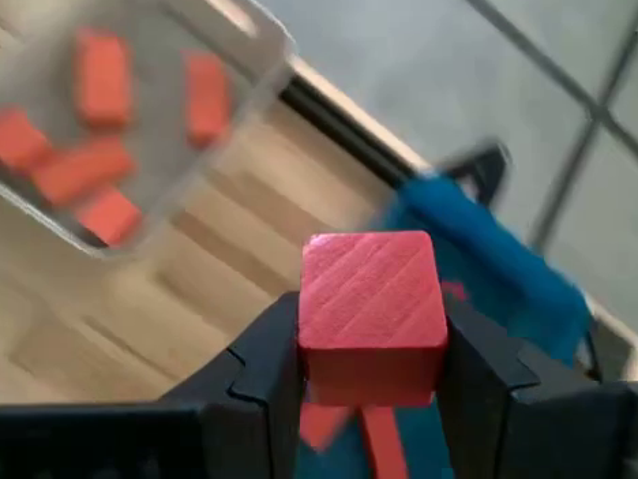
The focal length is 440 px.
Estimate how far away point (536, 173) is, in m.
1.459
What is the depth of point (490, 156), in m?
0.446
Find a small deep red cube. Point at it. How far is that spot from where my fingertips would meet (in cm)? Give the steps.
Where the fingertips would meet: at (362, 310), depth ≈ 10.9 cm
Small deep red cube: at (372, 326), depth ≈ 8.5 cm
Forward = object depth - fingertip depth = 8.5 - 10.9 = -2.4 cm
Right of the fingertips ≈ 0.0 cm
Down from the fingertips ≈ -0.1 cm
Distance = sqrt(forward^2 + right^2 + down^2) = sqrt((-2.4)^2 + 0.0^2 + (-0.1)^2) = 2.4 cm
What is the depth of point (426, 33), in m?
1.425
